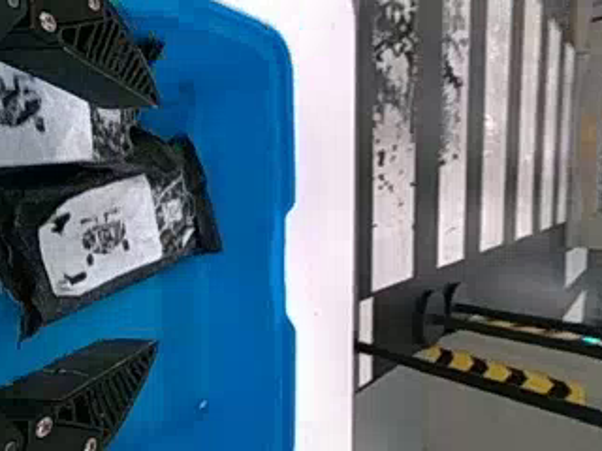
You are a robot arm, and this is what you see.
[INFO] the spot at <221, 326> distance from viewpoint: 31 cm
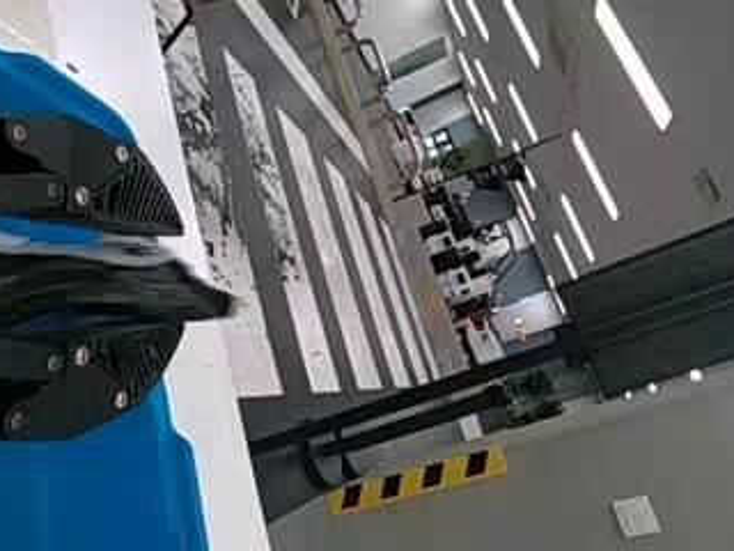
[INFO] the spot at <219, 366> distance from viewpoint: 44 cm
